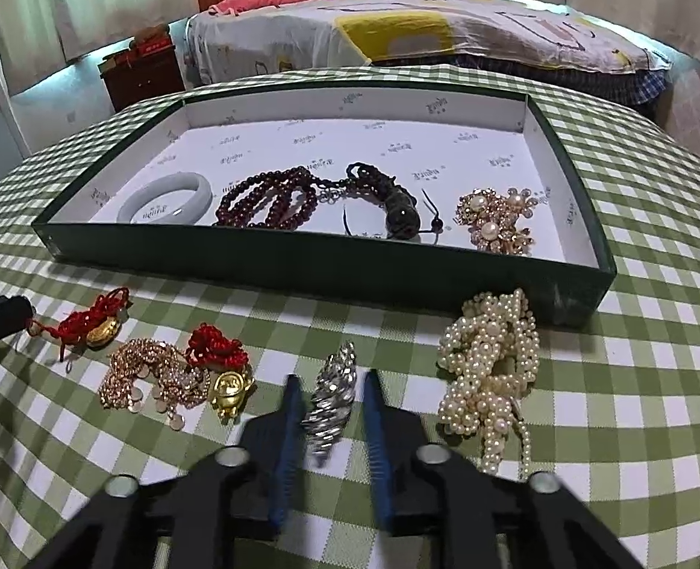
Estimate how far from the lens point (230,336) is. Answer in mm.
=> 150mm.
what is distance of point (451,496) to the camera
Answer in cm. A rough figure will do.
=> 6cm.
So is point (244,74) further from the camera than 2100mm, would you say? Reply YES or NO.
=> NO.
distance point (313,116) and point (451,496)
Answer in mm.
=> 314mm.
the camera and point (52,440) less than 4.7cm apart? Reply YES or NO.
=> NO.
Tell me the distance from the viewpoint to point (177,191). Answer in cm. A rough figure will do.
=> 24cm.
